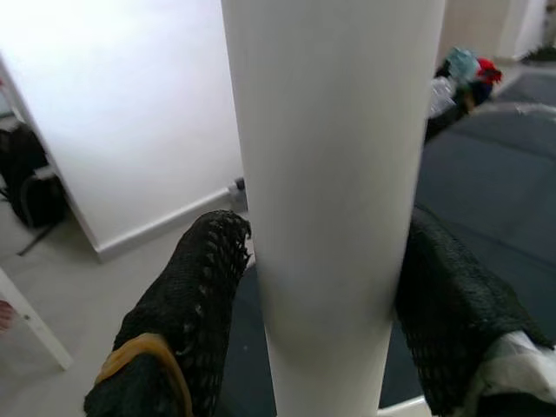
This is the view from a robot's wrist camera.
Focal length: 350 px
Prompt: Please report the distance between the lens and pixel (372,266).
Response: 6.9 cm

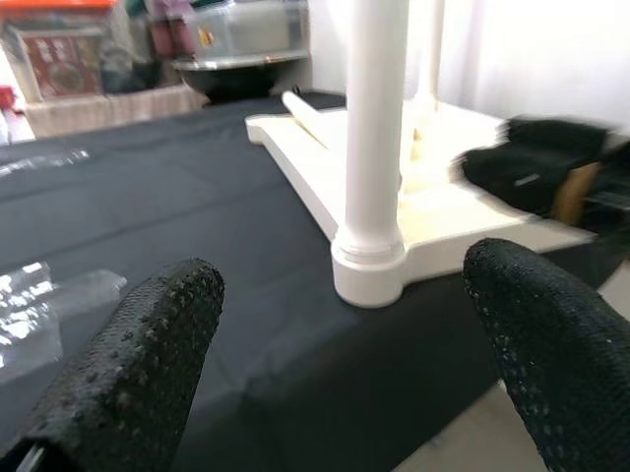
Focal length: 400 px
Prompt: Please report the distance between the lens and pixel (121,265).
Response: 34.7 cm

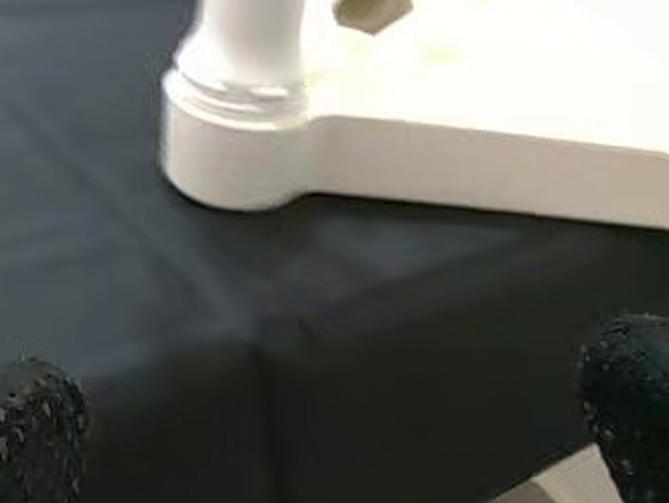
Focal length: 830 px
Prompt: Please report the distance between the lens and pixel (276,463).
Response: 24.8 cm

